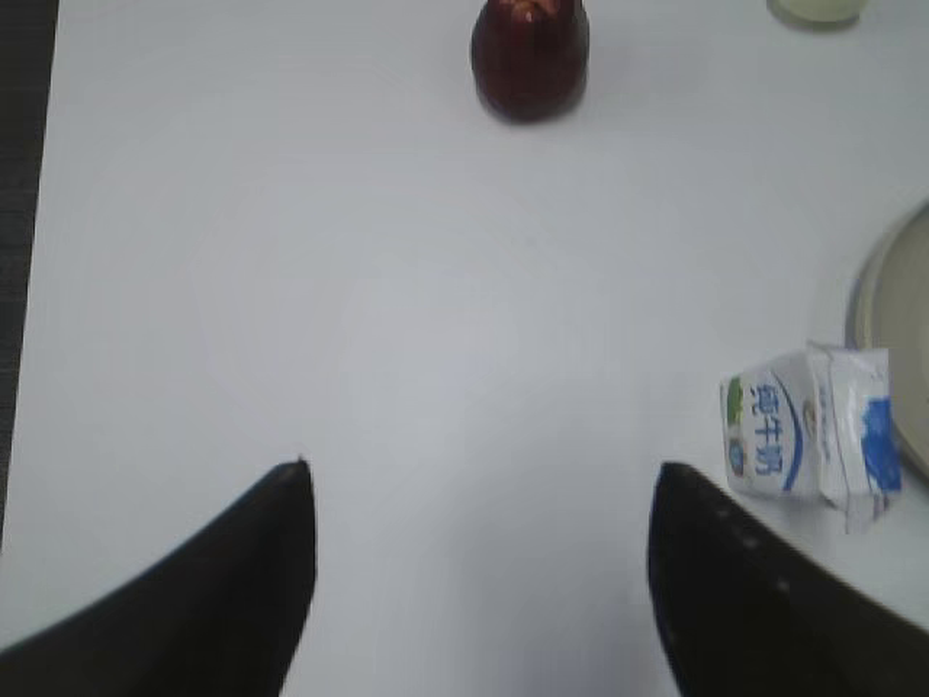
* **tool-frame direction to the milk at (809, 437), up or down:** down
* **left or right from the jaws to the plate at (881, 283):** right
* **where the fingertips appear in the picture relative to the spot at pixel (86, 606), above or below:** above
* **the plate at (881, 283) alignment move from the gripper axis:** right: 209 mm / down: 36 mm
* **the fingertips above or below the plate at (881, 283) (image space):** below
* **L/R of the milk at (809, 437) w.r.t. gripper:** right
